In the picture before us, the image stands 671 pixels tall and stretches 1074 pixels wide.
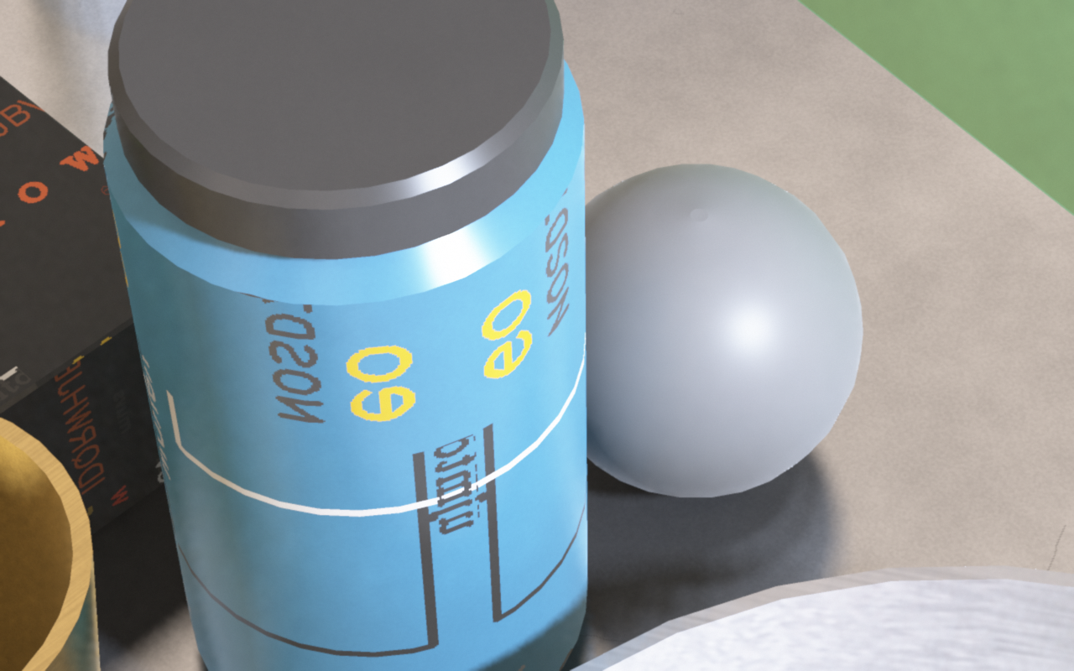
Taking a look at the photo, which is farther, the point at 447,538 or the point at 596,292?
the point at 596,292

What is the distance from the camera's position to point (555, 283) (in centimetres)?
45.7

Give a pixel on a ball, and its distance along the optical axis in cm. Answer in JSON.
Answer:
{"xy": [712, 330], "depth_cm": 52.6}

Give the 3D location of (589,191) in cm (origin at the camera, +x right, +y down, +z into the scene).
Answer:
(1.2, -3.3, 63.2)

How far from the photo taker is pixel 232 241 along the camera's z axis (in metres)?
0.429

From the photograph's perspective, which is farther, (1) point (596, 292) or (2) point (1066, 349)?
(2) point (1066, 349)

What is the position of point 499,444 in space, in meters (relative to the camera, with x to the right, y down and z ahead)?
(-0.006, 0.018, 0.470)

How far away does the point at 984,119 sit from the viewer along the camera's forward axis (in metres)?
1.241

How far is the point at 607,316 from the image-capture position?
0.531 metres

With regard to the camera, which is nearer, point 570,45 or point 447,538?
point 447,538

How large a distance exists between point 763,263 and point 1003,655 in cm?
8.6

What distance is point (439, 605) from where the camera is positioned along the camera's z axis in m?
0.494

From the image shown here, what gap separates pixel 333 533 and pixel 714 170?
121mm

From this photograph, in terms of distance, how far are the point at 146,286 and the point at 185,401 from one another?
2.4 centimetres

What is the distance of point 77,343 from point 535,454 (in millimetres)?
105

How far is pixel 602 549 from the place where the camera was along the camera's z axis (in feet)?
1.855

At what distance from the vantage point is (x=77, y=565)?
0.429m

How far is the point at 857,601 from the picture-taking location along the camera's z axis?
1.652 ft
